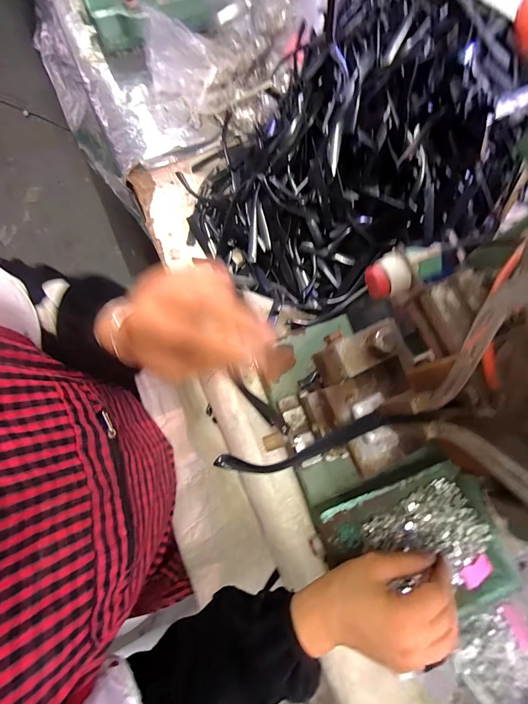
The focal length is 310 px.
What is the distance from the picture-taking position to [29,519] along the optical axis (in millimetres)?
197

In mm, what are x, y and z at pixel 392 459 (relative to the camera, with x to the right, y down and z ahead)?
(108, 90, 259)

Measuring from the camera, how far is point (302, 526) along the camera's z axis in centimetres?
42.5

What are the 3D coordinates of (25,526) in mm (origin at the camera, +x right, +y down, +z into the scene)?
(-150, 110, 194)

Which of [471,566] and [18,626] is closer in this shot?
[18,626]

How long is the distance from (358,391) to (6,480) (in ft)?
0.838

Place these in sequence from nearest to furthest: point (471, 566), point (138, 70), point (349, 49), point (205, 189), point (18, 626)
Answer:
point (18, 626) < point (471, 566) < point (349, 49) < point (205, 189) < point (138, 70)

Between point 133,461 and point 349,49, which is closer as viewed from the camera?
point 133,461

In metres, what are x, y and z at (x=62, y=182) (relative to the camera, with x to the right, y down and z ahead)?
(-0.931, -0.784, 1.427)

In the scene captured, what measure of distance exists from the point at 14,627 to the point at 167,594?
1.123 ft

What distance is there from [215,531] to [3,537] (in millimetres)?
344

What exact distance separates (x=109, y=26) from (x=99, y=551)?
76.7cm

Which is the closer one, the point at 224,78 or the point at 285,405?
the point at 285,405

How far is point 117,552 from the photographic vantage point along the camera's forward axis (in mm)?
250

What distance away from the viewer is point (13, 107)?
4.903 feet

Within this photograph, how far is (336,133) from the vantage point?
0.389m

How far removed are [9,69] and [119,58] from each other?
1554mm

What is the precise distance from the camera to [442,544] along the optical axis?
0.359 m

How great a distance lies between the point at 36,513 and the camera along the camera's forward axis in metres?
0.202

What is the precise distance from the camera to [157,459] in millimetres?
367

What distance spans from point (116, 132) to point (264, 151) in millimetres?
290

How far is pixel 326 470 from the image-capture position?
406mm

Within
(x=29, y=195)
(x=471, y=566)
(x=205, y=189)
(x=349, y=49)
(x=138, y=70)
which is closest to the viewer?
(x=471, y=566)
